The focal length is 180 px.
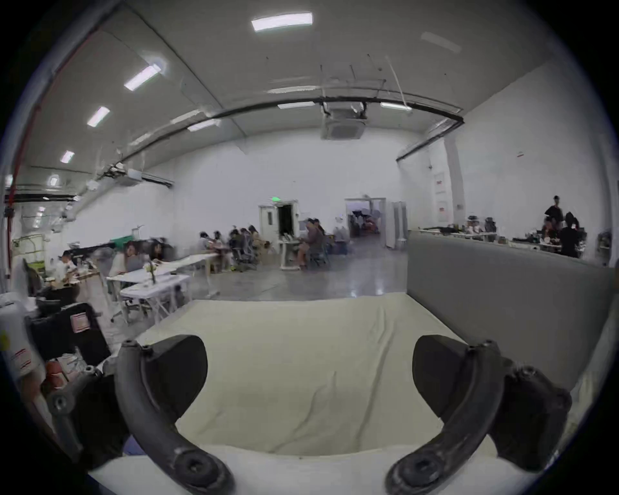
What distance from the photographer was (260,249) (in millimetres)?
5973

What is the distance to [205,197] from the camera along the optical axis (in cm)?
710.0

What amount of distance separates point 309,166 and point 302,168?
0.260 meters

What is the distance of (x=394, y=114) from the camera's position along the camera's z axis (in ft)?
17.503

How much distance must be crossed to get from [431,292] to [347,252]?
524.4 centimetres

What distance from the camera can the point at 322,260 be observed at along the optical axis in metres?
5.247

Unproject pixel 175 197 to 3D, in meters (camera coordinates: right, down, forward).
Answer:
(-6.422, -2.396, 7.088)

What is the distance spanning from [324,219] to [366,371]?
22.204ft

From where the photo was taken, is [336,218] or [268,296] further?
[336,218]

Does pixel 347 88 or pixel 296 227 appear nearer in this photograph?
pixel 347 88

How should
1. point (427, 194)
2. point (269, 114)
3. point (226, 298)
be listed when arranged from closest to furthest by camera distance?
point (226, 298) → point (269, 114) → point (427, 194)

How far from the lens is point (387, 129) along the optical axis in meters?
6.612

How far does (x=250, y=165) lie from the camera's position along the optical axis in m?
6.944

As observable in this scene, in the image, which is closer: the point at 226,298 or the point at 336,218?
the point at 226,298

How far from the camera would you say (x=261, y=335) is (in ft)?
3.202

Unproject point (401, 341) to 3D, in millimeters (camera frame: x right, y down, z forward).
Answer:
(476, 485, 790)

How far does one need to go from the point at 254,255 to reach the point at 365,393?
4.891m

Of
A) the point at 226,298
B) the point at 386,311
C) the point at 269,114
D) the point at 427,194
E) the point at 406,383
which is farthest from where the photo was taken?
the point at 427,194

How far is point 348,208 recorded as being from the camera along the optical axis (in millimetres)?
7377

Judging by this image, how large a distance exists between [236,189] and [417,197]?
25.691 feet

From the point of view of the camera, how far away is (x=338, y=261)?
17.839 feet

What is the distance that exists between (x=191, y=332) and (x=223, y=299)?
1.976 meters

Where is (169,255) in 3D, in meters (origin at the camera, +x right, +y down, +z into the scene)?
(-2.332, 0.136, 2.476)
